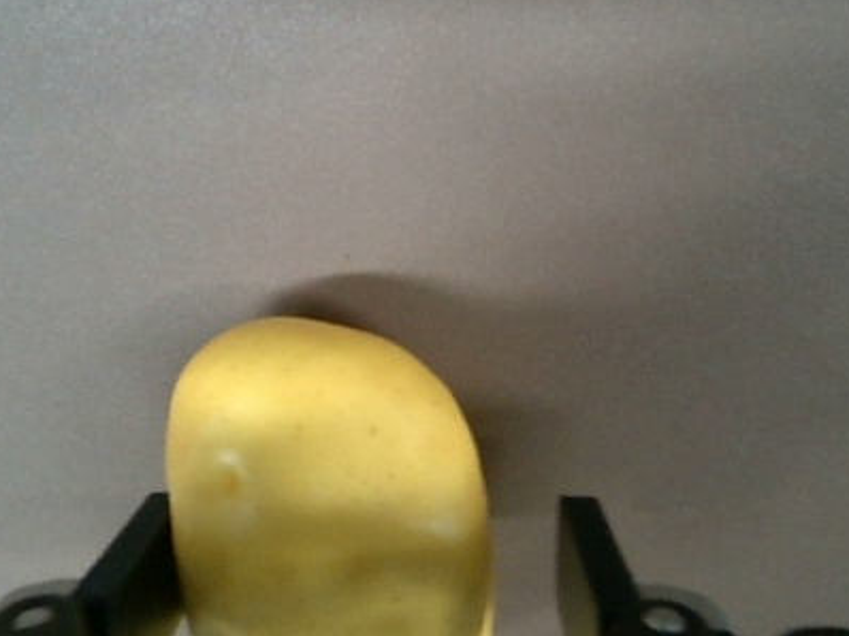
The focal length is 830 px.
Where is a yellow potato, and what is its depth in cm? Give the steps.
Pixel: (329, 511)
Opposite edges: (175, 536), (489, 536)
Apparent size = 489 - 175 = 314 px
Physical size ≈ 5.1 cm
Distance from the camera = focal length · physical size / apparent size = 830 · 5.1 / 314 = 13.5 cm
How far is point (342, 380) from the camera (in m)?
0.131
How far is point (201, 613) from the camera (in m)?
0.132
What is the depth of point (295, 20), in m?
0.133
